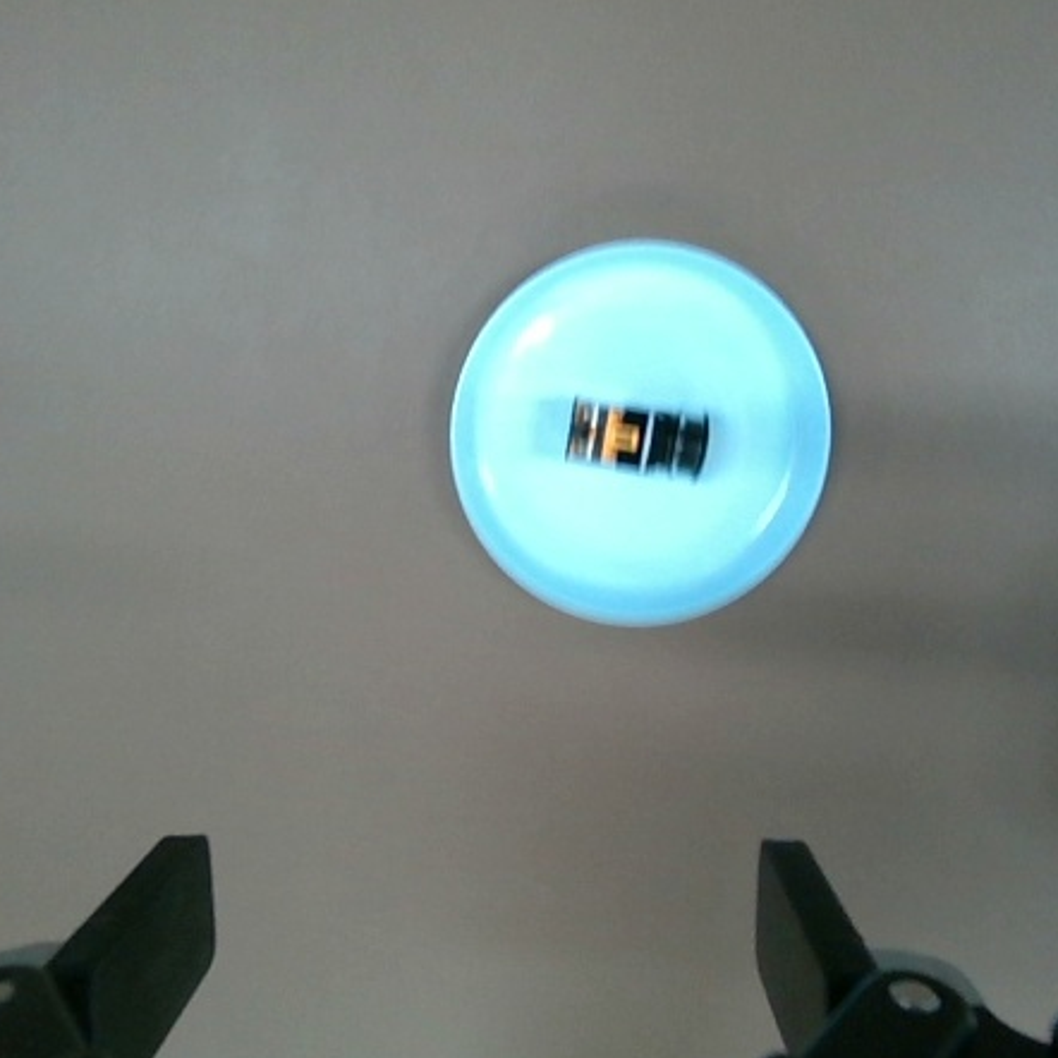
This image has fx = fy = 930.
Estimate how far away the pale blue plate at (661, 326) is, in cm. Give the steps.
Actual size ≈ 18.9 cm
Edges: (640, 240), (640, 623)
Size in pixels = 623 − 240 = 383 px
Depth = focal length × actual size / size in pixels = 930 × 18.9 / 383 = 45.9 cm
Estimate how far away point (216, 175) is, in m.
0.46
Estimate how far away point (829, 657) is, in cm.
49.3
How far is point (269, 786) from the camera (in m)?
0.53
